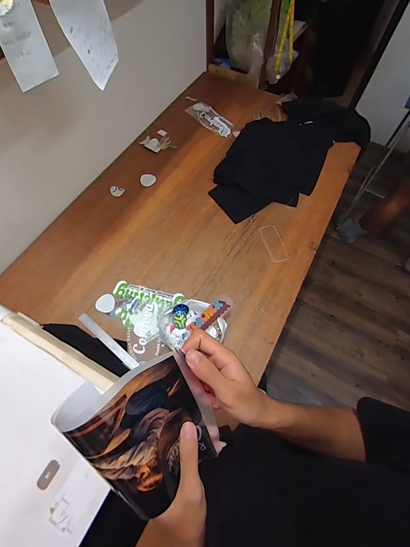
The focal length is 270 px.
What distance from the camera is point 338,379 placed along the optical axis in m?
1.543

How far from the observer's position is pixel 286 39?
119.9cm

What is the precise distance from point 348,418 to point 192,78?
5.158ft

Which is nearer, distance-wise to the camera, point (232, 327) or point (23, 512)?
point (23, 512)

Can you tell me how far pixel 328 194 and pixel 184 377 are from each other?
1011mm

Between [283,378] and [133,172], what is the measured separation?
1.328 meters

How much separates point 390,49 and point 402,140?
0.869 metres

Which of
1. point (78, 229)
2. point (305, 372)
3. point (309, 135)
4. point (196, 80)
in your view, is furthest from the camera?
point (305, 372)

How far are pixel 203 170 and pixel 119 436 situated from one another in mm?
1036

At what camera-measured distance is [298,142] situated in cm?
118.7

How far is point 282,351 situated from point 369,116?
1931mm

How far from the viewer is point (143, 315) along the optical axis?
846 mm

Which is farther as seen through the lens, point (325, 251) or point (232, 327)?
point (325, 251)

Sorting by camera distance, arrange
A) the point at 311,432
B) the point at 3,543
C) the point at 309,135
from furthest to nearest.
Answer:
the point at 309,135 → the point at 3,543 → the point at 311,432

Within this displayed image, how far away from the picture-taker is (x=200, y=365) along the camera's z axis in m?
0.276

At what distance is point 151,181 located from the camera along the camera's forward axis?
108.5 centimetres

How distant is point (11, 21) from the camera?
0.392 meters

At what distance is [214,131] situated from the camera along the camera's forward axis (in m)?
1.235

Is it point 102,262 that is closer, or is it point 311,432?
point 311,432

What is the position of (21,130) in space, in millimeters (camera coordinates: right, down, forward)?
(-565, -441, 825)

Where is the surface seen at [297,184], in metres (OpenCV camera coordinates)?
(0.375, -0.363, 1.091)

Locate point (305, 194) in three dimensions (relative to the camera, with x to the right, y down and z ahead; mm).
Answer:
(402, -314, 1072)

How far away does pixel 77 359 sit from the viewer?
2.056 ft
